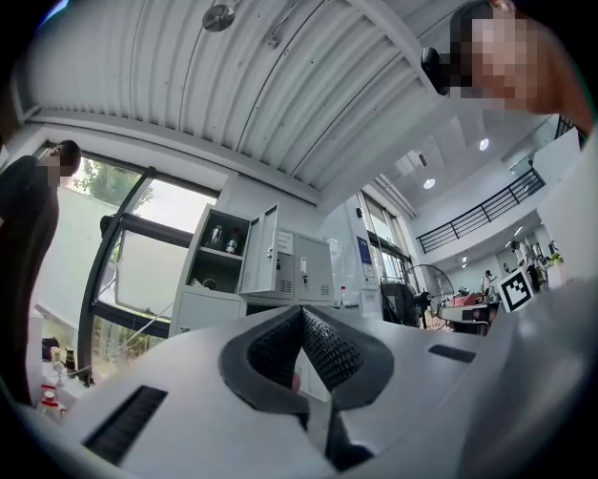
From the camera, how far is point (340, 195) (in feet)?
5.81

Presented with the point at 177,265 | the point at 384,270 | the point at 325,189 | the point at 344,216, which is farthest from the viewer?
the point at 384,270

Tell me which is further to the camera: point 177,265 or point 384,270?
point 384,270

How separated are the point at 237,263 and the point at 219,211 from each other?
0.32 metres

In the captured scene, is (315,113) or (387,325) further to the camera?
(315,113)

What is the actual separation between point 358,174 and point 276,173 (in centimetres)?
97.8

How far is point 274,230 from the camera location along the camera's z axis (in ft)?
2.07

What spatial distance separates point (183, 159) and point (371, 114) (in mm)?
2009

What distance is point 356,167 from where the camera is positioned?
1506mm

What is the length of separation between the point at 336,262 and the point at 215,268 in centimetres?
94.4

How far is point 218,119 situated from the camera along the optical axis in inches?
43.64

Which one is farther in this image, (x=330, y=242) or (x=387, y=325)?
(x=330, y=242)

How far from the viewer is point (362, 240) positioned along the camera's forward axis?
2.37 meters

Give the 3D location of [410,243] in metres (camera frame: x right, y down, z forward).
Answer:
(4.259, 0.177, 4.722)

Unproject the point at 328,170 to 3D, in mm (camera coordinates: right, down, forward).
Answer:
(383, -895, 1737)

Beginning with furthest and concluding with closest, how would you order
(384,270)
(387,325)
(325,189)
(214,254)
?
(384,270) → (325,189) → (214,254) → (387,325)

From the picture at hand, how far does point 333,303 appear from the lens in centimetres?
91.7

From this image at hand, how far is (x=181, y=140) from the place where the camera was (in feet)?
3.59

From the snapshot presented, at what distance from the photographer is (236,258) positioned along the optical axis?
0.74m

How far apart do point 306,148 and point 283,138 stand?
0.28m

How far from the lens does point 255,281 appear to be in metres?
0.60

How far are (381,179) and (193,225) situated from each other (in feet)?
16.55

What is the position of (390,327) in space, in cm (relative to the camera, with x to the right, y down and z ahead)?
(4.8, 4.7, 6.2)
